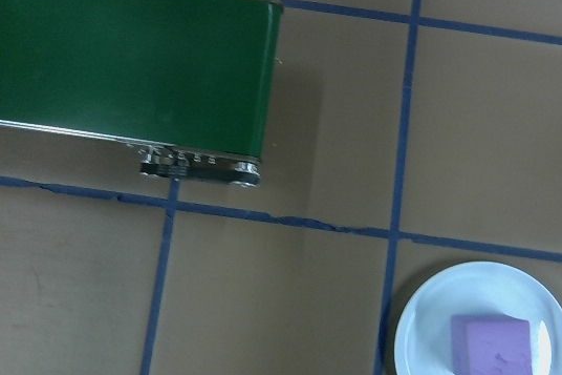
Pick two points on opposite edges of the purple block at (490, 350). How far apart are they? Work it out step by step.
Actual size ≈ 7.7 cm
Edges: (452, 350), (531, 350)
Apparent size = 531 − 452 = 79 px
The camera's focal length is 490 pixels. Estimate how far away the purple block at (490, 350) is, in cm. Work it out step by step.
Distance from the camera = focal length × actual size ÷ apparent size = 490 × 7.7 ÷ 79 = 47.8 cm
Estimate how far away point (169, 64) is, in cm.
46.4
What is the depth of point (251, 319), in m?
0.518
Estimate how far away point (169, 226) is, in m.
0.525
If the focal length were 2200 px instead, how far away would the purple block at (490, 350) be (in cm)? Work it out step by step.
Distance from the camera = focal length × actual size ÷ apparent size = 2200 × 7.7 ÷ 79 = 214.4 cm
